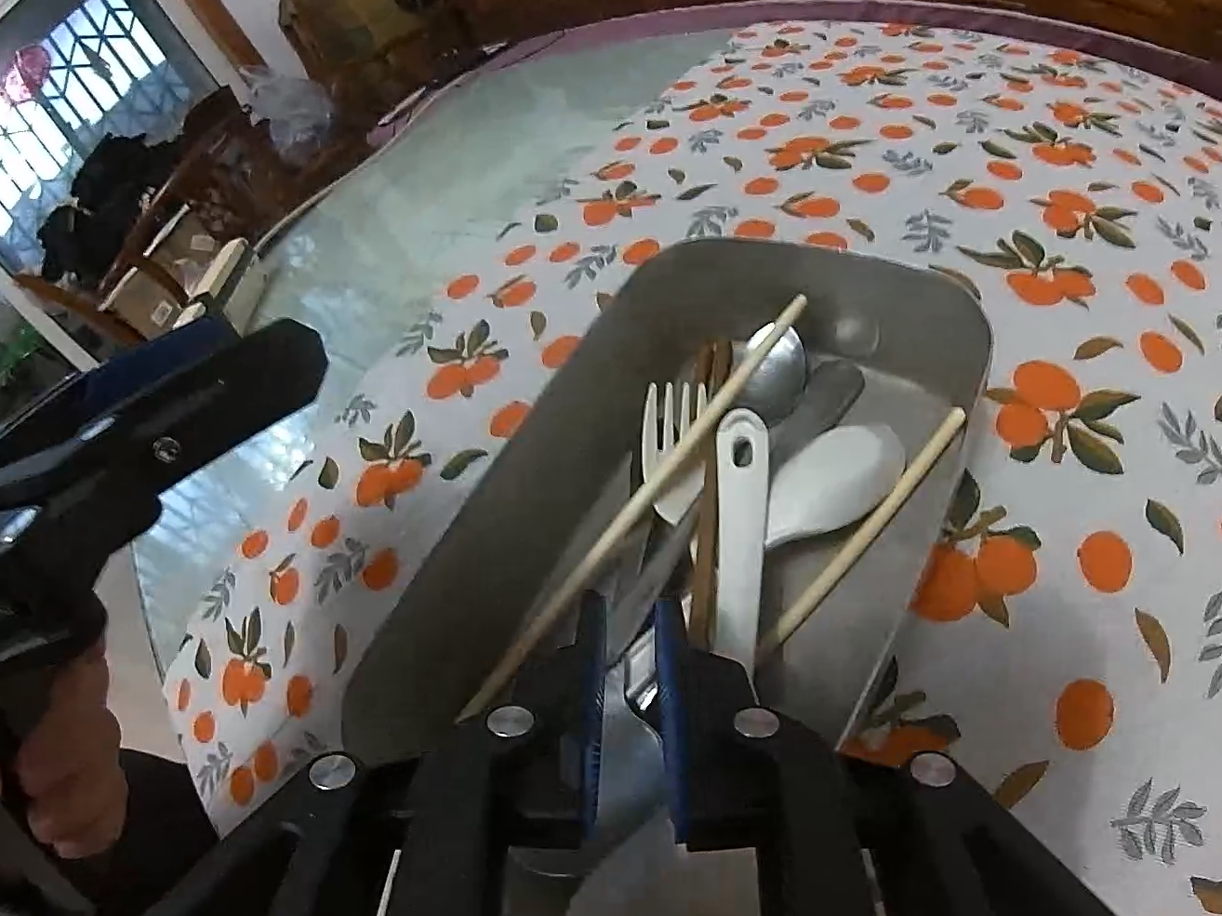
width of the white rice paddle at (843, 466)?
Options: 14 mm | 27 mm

27 mm

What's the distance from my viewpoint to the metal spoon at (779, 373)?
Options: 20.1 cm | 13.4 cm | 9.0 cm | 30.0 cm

20.1 cm

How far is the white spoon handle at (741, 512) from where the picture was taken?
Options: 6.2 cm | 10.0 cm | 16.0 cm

16.0 cm

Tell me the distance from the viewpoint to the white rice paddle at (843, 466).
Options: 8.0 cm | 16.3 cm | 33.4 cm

16.3 cm

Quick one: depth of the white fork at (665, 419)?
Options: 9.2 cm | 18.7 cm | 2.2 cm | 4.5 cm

18.7 cm

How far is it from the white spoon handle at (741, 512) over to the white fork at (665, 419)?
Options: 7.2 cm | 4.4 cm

4.4 cm

